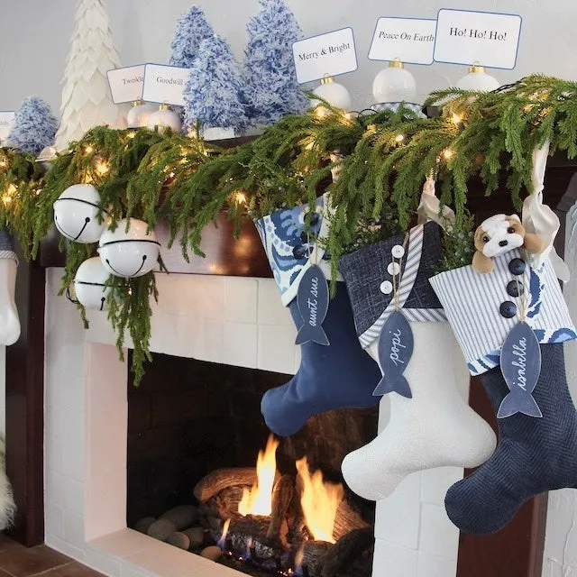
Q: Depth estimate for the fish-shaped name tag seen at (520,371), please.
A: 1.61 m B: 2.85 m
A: A
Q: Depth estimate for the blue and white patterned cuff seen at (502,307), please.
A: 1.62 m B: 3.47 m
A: A
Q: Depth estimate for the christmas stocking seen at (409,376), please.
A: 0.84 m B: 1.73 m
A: B
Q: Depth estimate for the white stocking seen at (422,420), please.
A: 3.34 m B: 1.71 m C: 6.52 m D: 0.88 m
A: B
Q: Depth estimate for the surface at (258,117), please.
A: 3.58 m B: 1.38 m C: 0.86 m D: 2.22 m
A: D
